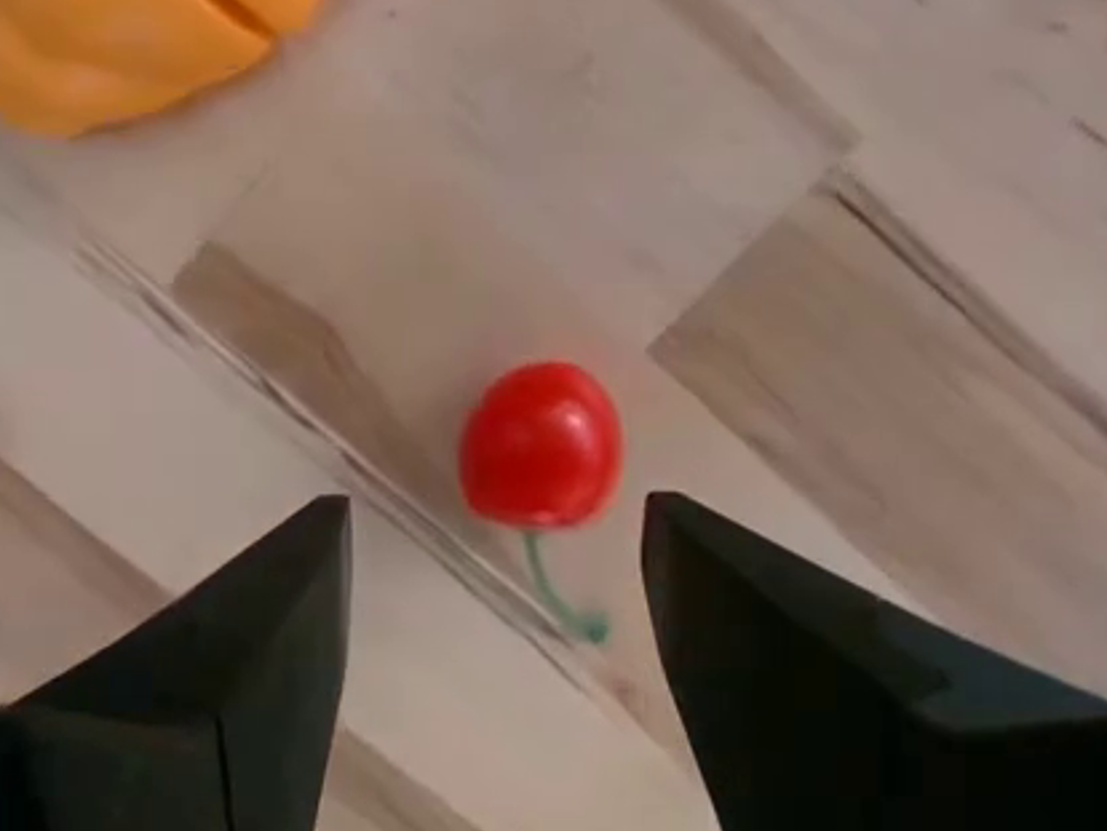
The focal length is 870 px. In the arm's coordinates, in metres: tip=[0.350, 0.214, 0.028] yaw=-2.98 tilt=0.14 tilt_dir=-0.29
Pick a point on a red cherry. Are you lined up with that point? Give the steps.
Red cherry: at (541, 444)
Where the gripper would land: (514, 484)
Error right in the picture ≈ 0.004 m
Error up in the picture ≈ 0.006 m
Picture right, in the arm's axes = (cos(yaw), sin(yaw)) = (cos(-2.98), sin(-2.98)) = (-0.987, -0.161)
Picture up, in the arm's axes = (-sin(yaw), cos(yaw)) = (0.161, -0.987)
Move = error right × picture right + error up × picture up = 0.004 × (-0.987, -0.161) + 0.006 × (0.161, -0.987) = (-0.003, -0.007) m
Target = tip + move = (0.350, 0.214) + (-0.003, -0.007) = (0.347, 0.207) m
Length of the move = √((-0.003)² + (-0.007)²) = 0.008 m
Lined up (within 0.02 m)? 0.008 < 0.02, so yes
